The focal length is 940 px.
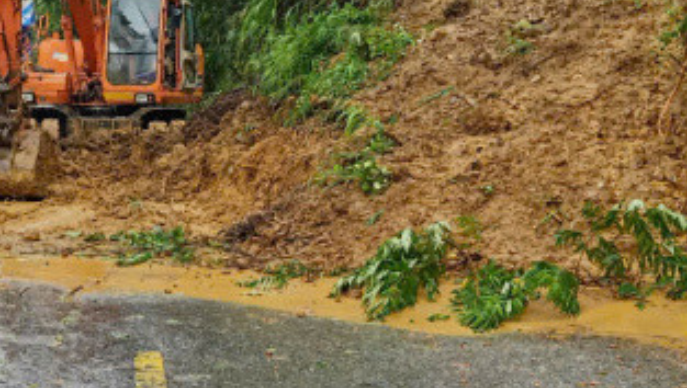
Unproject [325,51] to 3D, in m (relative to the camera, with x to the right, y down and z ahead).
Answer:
(-0.21, -1.71, 11.21)

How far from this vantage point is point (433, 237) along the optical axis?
20.1ft

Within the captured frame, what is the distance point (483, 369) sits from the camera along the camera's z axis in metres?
4.77

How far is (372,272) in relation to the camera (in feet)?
20.1

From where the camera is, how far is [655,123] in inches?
274

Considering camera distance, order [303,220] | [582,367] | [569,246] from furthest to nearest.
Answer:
[303,220] > [569,246] > [582,367]

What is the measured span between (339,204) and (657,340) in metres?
3.06

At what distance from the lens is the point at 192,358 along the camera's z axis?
491cm

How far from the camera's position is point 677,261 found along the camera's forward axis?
5.54 meters

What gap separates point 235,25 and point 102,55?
304cm

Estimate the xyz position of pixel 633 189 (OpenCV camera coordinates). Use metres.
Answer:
(1.87, -0.05, 6.53)

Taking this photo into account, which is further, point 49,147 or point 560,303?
point 49,147

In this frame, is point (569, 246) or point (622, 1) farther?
point (622, 1)

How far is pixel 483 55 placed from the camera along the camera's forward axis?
8.94 meters

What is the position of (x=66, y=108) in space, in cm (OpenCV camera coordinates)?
(-429, -132, 1414)

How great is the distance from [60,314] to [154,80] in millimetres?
8795

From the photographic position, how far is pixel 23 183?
10.4 meters

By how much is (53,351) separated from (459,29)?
19.5ft

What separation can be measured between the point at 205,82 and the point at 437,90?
30.7 feet

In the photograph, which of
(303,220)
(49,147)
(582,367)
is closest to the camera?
(582,367)

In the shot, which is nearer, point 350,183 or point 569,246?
point 569,246

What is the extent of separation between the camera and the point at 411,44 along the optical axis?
9.84 m

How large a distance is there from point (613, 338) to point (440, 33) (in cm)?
507
